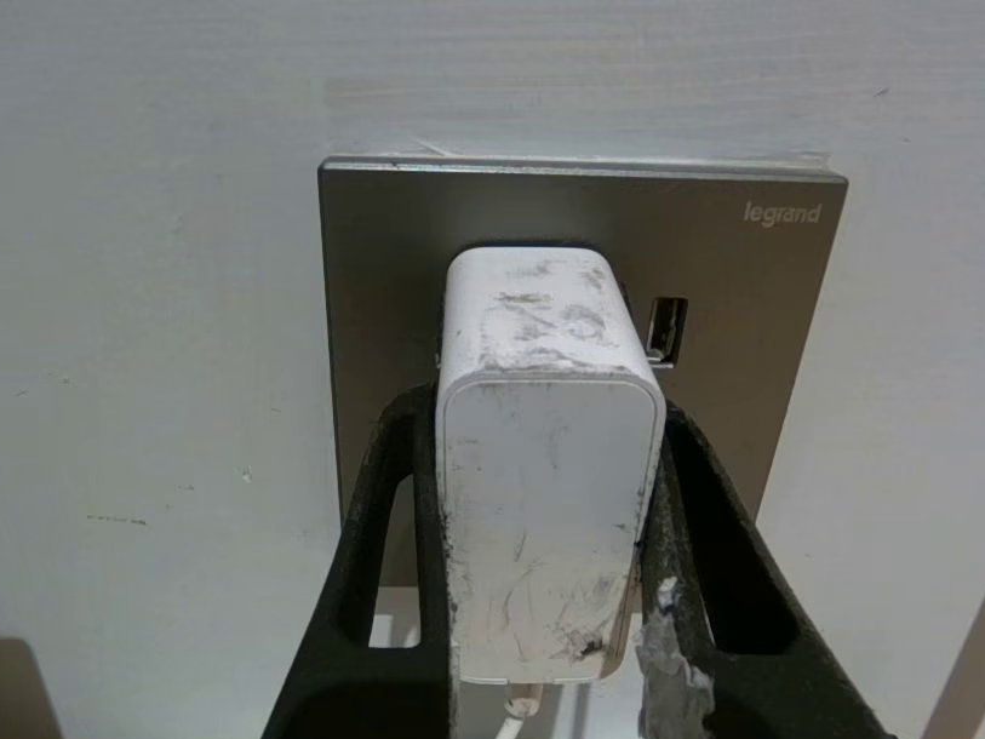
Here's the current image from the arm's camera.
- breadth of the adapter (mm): 30
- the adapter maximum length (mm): 70
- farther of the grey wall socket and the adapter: grey wall socket
